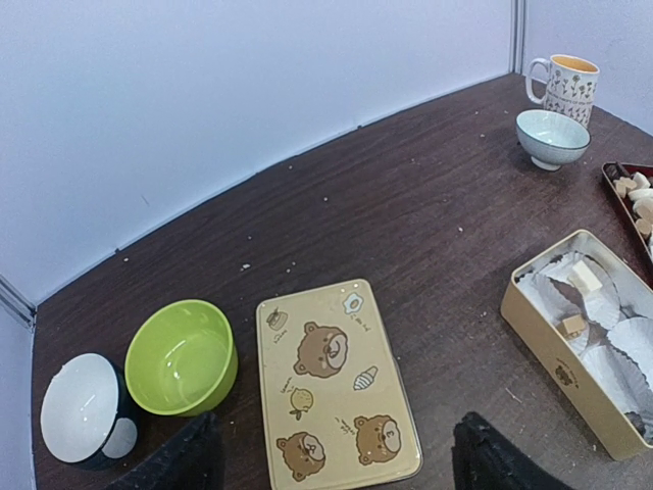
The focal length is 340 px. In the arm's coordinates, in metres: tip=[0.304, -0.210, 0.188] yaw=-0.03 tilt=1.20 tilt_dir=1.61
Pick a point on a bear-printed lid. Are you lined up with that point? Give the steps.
Bear-printed lid: at (332, 378)
Going straight down, the gripper lands at: (380, 487)
Gap right in the picture ≈ -0.035 m
Gap up in the picture ≈ 0.091 m
Picture right, in the arm's axes = (cos(yaw), sin(yaw)) = (cos(-0.03), sin(-0.03)) = (1.000, -0.030)
Picture up, in the arm's axes = (-sin(yaw), cos(yaw)) = (0.030, 1.000)
Move = gap right × picture right + gap up × picture up = -0.035 × (1.000, -0.030) + 0.091 × (0.030, 1.000) = (-0.032, 0.092) m
Goal = tip + move = (0.304, -0.210) + (-0.032, 0.092) = (0.272, -0.118) m
Distance to move = √((-0.032)² + 0.092²) = 0.097 m
Lined up (within 0.02 m)? 0.097 ≥ 0.02, so no
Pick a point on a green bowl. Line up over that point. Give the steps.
Green bowl: at (183, 356)
Going straight down, the gripper lands at: (380, 487)
Gap right in the picture ≈ -0.187 m
Gap up in the picture ≈ 0.115 m
Picture right, in the arm's axes = (cos(yaw), sin(yaw)) = (cos(-0.03), sin(-0.03)) = (1.000, -0.030)
Picture up, in the arm's axes = (-sin(yaw), cos(yaw)) = (0.030, 1.000)
Move = gap right × picture right + gap up × picture up = -0.187 × (1.000, -0.030) + 0.115 × (0.030, 1.000) = (-0.184, 0.121) m
Goal = tip + move = (0.304, -0.210) + (-0.184, 0.121) = (0.120, -0.089) m
Distance to move = √((-0.184)² + 0.121²) = 0.220 m
Lined up before the move (within 0.02 m)? 0.220 ≥ 0.02, so no
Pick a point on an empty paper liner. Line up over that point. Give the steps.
Empty paper liner: at (622, 342)
Going straight down, the gripper lands at: (380, 487)
Gap right in the picture ≈ 0.236 m
Gap up in the picture ≈ 0.082 m
Picture right, in the arm's axes = (cos(yaw), sin(yaw)) = (cos(-0.03), sin(-0.03)) = (1.000, -0.030)
Picture up, in the arm's axes = (-sin(yaw), cos(yaw)) = (0.030, 1.000)
Move = gap right × picture right + gap up × picture up = 0.236 × (1.000, -0.030) + 0.082 × (0.030, 1.000) = (0.238, 0.075) m
Goal = tip + move = (0.304, -0.210) + (0.238, 0.075) = (0.542, -0.135) m
Distance to move = √(0.238² + 0.075²) = 0.250 m
Lined up before the move (within 0.02 m)? 0.250 ≥ 0.02, so no
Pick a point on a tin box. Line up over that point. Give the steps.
Tin box: at (556, 356)
Going straight down, the gripper lands at: (380, 487)
Gap right in the picture ≈ 0.151 m
Gap up in the picture ≈ 0.077 m
Picture right, in the arm's axes = (cos(yaw), sin(yaw)) = (cos(-0.03), sin(-0.03)) = (1.000, -0.030)
Picture up, in the arm's axes = (-sin(yaw), cos(yaw)) = (0.030, 1.000)
Move = gap right × picture right + gap up × picture up = 0.151 × (1.000, -0.030) + 0.077 × (0.030, 1.000) = (0.153, 0.072) m
Goal = tip + move = (0.304, -0.210) + (0.153, 0.072) = (0.457, -0.138) m
Distance to move = √(0.153² + 0.072²) = 0.169 m
Lined up before the move (within 0.02 m)? 0.169 ≥ 0.02, so no
